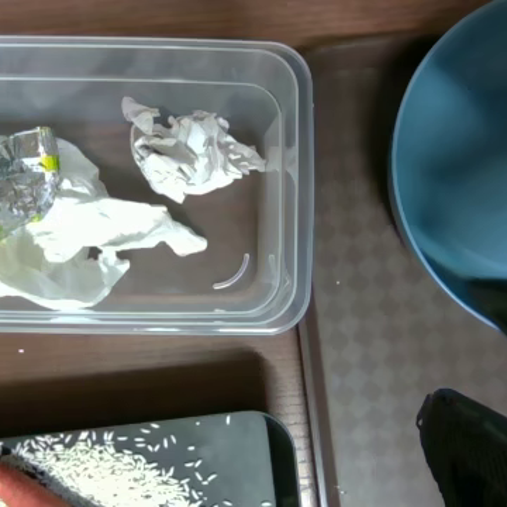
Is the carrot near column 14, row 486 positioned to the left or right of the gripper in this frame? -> left
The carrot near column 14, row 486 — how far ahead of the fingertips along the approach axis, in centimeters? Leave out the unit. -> 11.7
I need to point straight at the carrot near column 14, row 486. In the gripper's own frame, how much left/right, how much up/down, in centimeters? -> 11.4 left; 18.0 down
